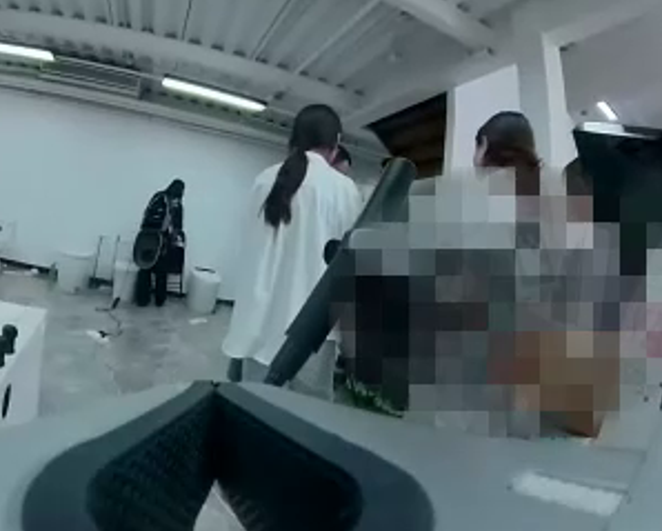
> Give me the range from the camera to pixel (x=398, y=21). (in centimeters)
About 224.7 centimeters
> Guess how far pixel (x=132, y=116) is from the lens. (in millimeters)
About 3472 millimeters
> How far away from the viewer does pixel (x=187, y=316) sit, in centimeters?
About 359.7 centimeters
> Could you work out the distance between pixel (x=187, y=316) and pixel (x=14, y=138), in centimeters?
About 319.8 centimeters
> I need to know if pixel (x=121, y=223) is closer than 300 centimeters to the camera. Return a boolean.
False
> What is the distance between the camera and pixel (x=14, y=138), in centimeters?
About 264.3 centimeters
